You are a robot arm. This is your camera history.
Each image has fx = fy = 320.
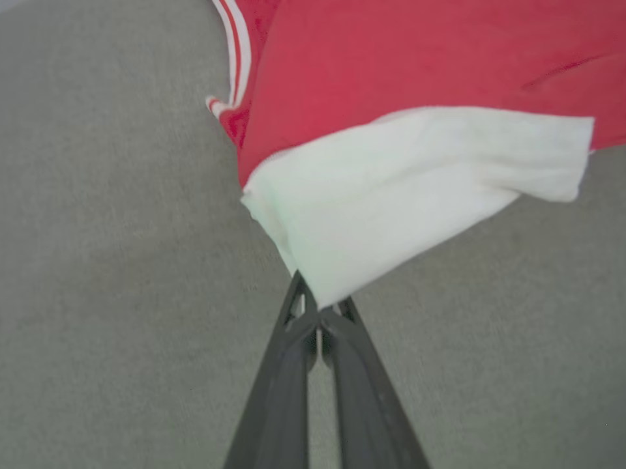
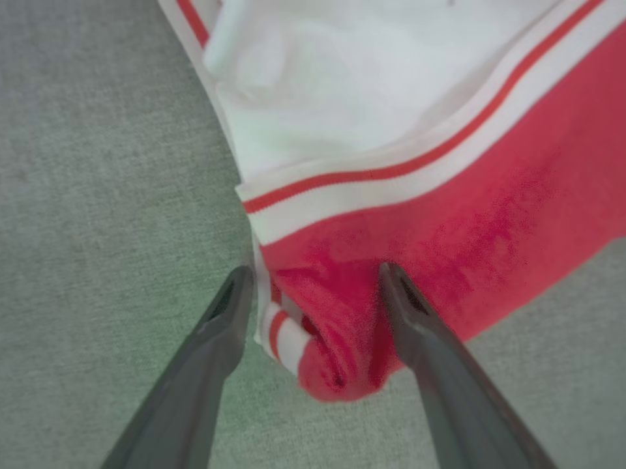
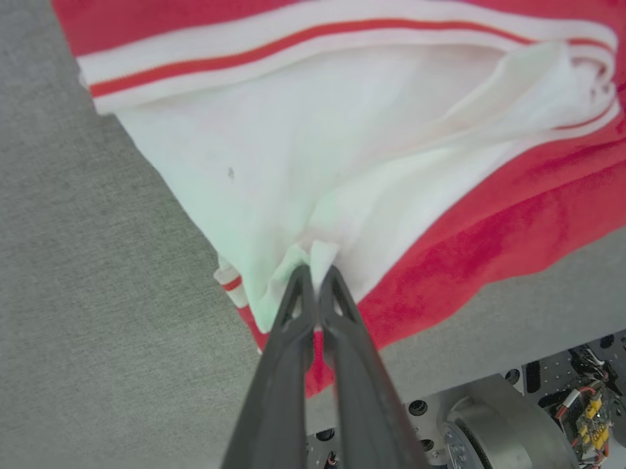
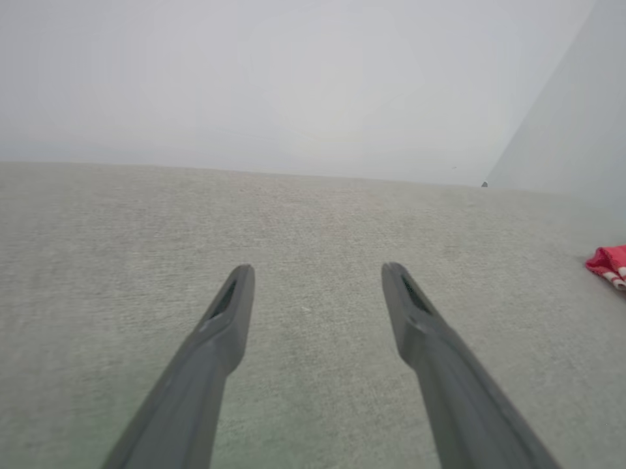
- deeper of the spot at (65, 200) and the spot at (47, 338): the spot at (65, 200)
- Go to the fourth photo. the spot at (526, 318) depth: 221 millimetres
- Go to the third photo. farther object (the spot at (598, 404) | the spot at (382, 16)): the spot at (598, 404)
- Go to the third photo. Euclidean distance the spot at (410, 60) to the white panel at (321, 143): 45 millimetres
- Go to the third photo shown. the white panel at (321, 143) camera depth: 118 millimetres
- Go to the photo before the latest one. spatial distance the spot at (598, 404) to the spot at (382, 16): 662 millimetres
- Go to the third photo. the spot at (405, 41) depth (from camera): 111 millimetres
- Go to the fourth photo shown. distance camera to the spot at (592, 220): 425 millimetres
